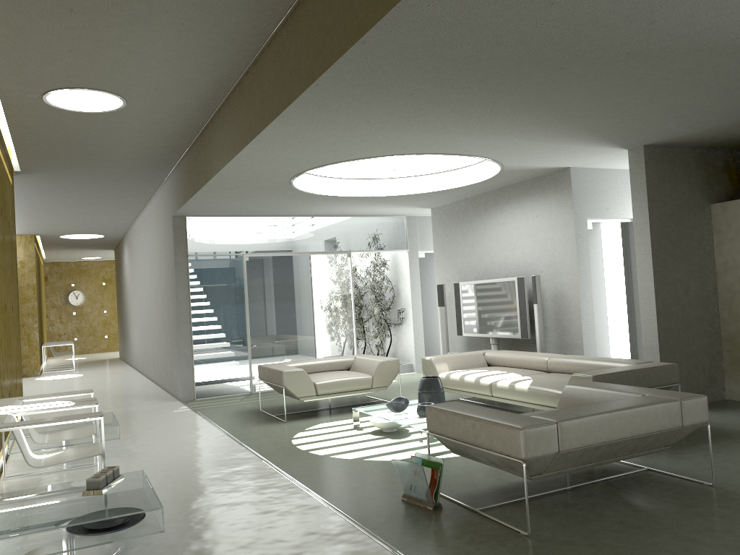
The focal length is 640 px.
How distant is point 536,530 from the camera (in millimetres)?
3478

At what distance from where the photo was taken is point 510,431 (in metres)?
3.48

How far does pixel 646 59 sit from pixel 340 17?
6.39ft

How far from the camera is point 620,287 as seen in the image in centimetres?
794

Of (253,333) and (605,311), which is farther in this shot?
(253,333)

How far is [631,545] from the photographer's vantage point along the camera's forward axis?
126 inches

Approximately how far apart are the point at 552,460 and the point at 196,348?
22.5ft

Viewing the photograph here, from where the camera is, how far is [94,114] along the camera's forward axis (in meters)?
6.35

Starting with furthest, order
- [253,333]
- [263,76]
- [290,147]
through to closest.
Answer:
1. [253,333]
2. [290,147]
3. [263,76]

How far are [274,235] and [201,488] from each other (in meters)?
5.75

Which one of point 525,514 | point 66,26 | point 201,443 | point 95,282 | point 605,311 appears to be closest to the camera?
point 525,514

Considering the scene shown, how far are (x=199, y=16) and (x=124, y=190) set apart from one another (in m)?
6.59

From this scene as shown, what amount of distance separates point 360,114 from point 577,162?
3426mm

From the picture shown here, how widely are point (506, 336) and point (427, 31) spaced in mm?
5541

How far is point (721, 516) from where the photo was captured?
351 cm

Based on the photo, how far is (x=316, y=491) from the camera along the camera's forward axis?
14.6 feet

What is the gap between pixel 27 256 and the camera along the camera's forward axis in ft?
48.8

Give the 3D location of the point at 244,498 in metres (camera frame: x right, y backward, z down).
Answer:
(-0.86, -4.39, 1.51)

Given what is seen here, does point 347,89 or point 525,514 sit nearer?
point 525,514

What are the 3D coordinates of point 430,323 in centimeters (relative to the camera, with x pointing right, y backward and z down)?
(107, -1136, 81)

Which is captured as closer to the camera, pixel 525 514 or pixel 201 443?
pixel 525 514

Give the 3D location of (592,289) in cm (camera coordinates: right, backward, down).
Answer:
(260, -751, 14)

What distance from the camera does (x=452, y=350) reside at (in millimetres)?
9902
